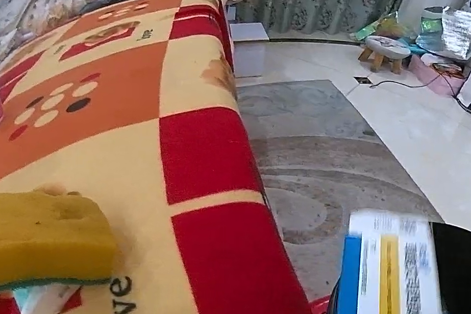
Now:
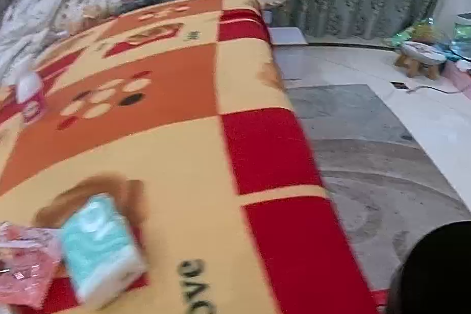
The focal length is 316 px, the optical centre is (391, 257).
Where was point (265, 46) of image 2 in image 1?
[216, 42]
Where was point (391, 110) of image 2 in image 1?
[353, 105]
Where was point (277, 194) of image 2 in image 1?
[208, 201]
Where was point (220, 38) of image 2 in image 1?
[171, 35]
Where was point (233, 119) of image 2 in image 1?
[173, 121]
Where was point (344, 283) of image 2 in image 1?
[275, 298]
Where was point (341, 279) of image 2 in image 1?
[272, 293]
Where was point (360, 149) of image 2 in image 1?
[320, 146]
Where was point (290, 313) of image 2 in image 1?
out of view
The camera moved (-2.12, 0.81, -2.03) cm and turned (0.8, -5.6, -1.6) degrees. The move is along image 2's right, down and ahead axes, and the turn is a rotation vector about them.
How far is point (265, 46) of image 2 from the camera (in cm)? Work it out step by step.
In image 1: (216, 42)
Lens distortion: too large to triangulate
Estimated depth ≈ 39.6 cm
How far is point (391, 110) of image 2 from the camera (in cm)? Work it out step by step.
In image 1: (353, 105)
Lens distortion: too large to triangulate
Estimated depth ≈ 127.8 cm
